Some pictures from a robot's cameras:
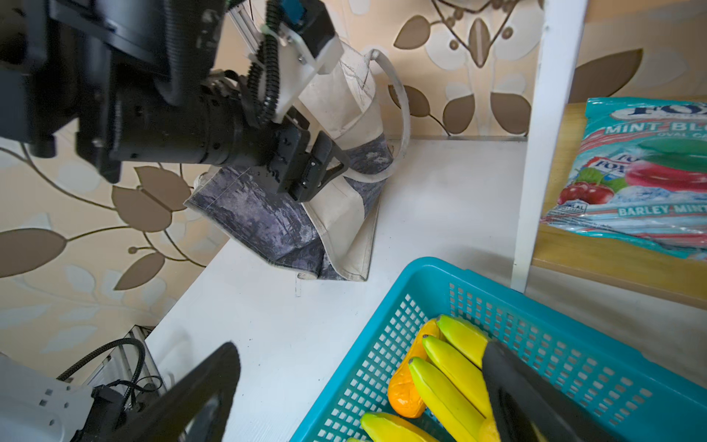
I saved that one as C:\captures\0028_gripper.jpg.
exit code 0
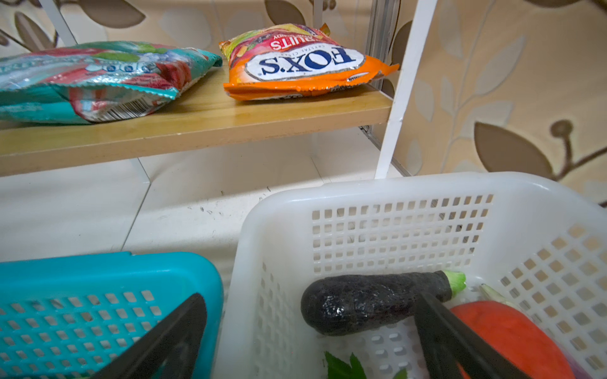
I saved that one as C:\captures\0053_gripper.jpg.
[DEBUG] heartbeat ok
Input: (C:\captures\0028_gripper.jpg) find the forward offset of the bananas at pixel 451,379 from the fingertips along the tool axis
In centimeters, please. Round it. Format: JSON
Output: {"value_cm": 10}
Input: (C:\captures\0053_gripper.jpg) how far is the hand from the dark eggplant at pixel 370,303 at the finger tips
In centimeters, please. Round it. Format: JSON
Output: {"value_cm": 10}
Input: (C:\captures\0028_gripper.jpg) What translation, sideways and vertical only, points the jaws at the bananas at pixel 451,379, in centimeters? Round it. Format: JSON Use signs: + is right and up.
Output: {"right_cm": 10, "up_cm": -17}
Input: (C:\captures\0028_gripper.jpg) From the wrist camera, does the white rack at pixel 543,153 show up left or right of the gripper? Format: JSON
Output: {"value": "right"}
